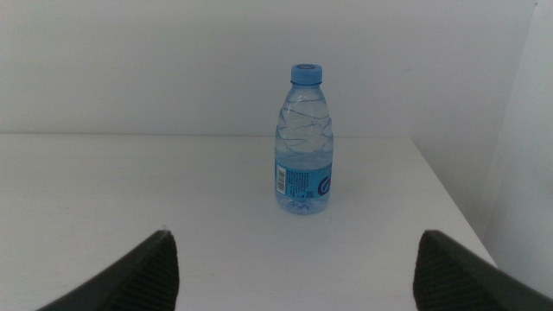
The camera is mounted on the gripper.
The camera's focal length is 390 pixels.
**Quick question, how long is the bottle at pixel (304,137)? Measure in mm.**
165 millimeters.

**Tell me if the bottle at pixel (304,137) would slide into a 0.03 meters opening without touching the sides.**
No.

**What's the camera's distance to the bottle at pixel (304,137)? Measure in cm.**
40.7 centimeters.

